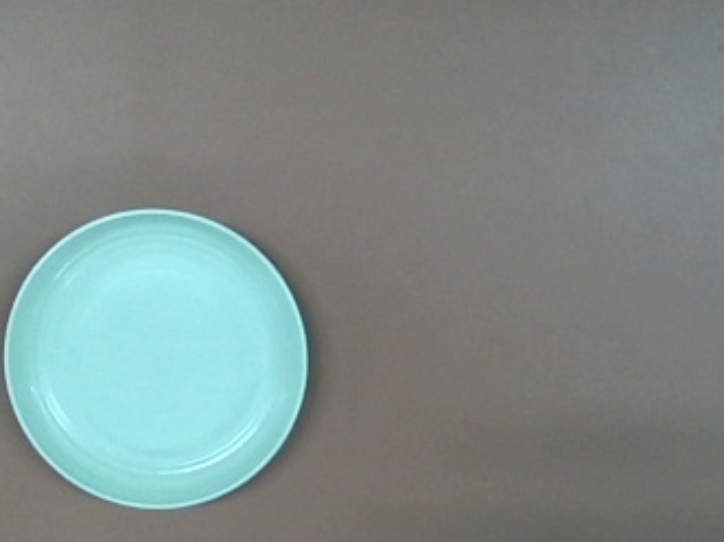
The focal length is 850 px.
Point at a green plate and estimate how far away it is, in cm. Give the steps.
Pixel: (156, 355)
Edges: (5, 359), (305, 359)
Size in pixels = 305 - 5 = 300 px
Actual size ≈ 19.7 cm
Depth = focal length · actual size / size in pixels = 850 · 19.7 / 300 = 55.8 cm
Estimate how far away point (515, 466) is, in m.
0.580
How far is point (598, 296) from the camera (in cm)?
56.3
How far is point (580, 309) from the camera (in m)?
0.564
